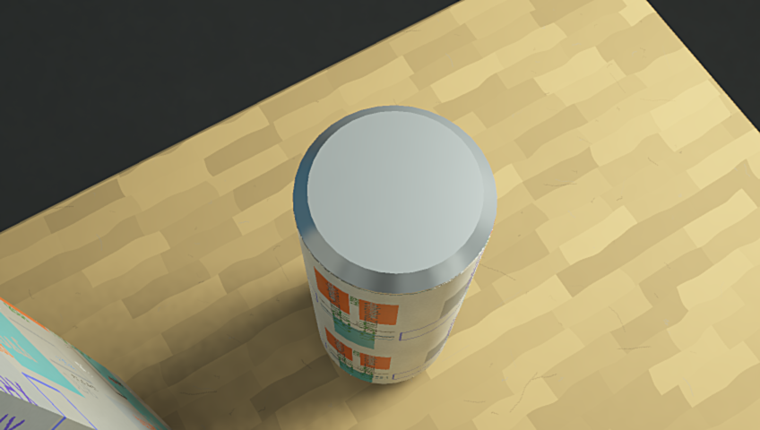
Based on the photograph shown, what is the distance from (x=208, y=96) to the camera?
1.17 meters

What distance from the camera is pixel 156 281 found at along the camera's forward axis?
338 mm

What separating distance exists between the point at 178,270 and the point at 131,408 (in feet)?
0.32

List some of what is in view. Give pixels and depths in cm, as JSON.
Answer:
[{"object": "can", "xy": [391, 236], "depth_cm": 20.5}]

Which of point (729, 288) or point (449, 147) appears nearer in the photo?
point (449, 147)

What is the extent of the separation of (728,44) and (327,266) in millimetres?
1171

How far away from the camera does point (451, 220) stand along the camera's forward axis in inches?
8.13

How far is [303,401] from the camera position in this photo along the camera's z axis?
12.65 inches

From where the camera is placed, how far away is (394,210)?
20.7 centimetres

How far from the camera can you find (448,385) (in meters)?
0.33

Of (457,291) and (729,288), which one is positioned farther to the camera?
(729,288)

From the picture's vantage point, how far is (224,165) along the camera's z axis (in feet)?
1.18

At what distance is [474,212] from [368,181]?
28 mm

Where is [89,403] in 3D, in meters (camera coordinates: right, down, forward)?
(-0.064, 0.042, 0.182)

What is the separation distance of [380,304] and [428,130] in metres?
0.05

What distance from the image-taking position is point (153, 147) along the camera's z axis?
44.79 inches

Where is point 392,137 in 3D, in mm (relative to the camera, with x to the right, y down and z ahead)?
(3, -20, 215)

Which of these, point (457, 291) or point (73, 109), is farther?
point (73, 109)
